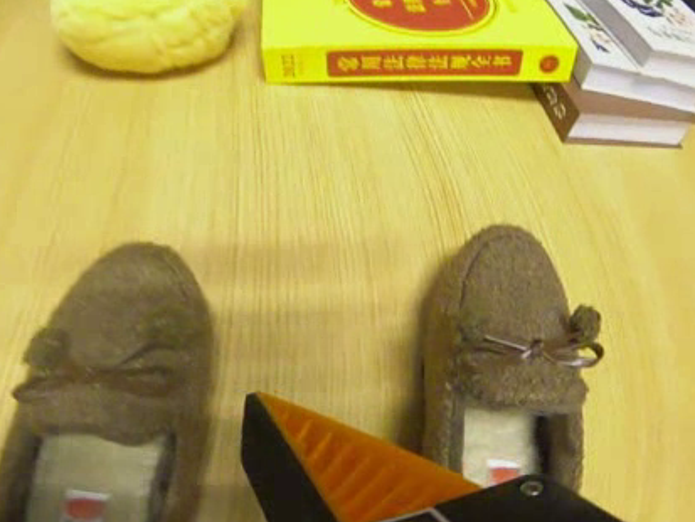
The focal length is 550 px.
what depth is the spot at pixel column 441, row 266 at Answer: It's 35.5 centimetres away.
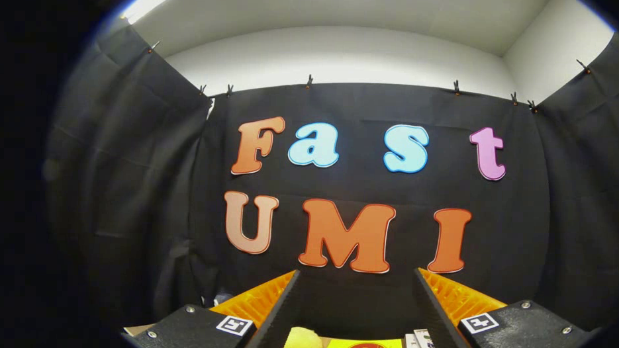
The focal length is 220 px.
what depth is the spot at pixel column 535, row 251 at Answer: It's 47.8 centimetres away.
